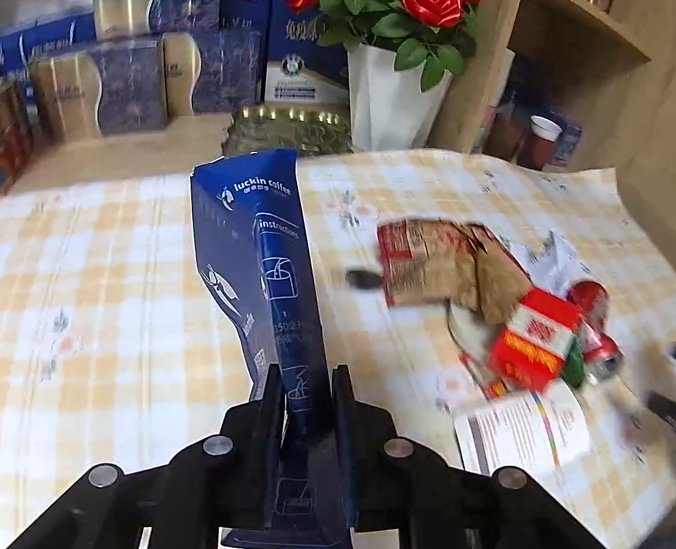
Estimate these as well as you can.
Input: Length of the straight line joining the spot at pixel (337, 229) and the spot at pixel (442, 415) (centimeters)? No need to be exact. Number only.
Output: 23
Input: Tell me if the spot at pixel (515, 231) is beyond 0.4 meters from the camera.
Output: Yep
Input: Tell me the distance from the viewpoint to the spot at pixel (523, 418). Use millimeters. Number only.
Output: 256
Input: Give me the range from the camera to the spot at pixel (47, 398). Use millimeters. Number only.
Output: 218
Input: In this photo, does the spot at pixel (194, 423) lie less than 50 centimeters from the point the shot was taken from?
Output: Yep
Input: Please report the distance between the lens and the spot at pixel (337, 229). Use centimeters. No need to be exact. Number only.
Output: 41
